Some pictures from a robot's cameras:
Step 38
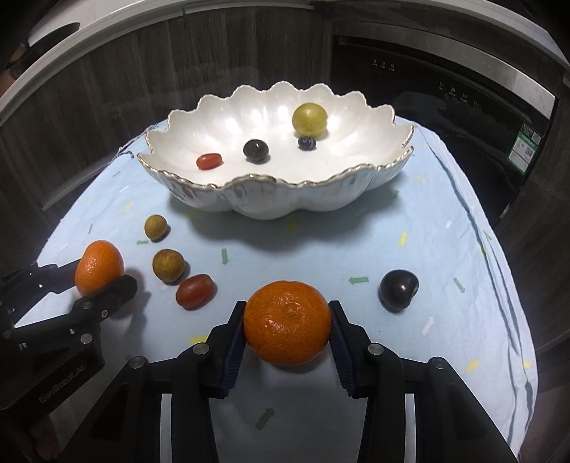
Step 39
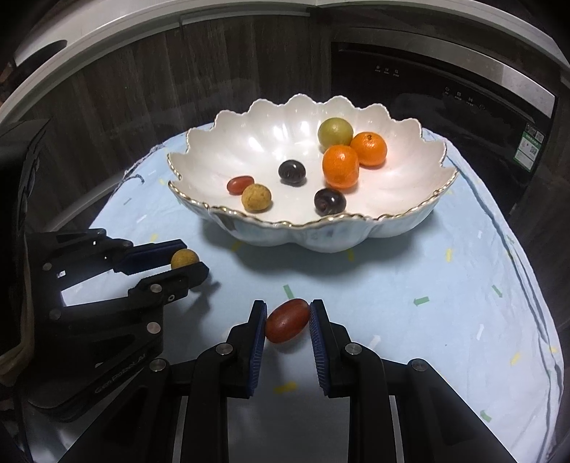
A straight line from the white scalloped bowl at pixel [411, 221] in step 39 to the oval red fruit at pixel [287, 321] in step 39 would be 100 mm long.
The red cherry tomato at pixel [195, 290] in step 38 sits 137 mm from the camera.
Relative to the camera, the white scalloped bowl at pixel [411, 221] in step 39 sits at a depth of 130 mm.
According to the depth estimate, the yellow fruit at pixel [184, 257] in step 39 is 146 mm from the camera.
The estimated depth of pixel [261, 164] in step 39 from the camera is 282 mm.
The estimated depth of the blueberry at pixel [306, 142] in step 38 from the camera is 258 mm.
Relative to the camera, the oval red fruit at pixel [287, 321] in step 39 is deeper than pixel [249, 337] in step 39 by 25 mm.
